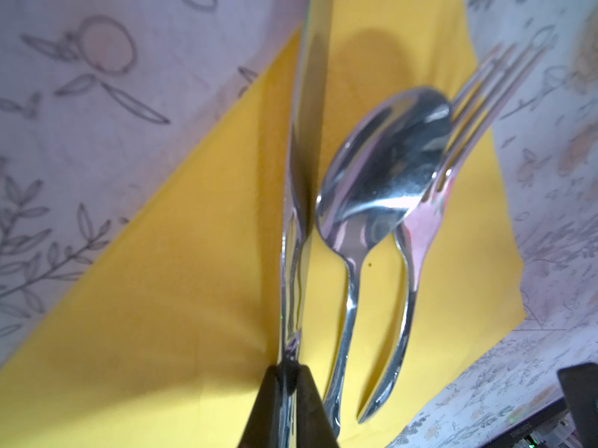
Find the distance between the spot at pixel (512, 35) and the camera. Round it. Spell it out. Eight centimetres
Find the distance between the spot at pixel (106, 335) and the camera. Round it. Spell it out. Six centimetres
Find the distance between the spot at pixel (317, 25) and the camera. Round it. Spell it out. Five centimetres
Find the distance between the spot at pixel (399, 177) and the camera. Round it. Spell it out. Seven centimetres
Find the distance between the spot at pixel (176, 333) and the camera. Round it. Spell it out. Seven centimetres
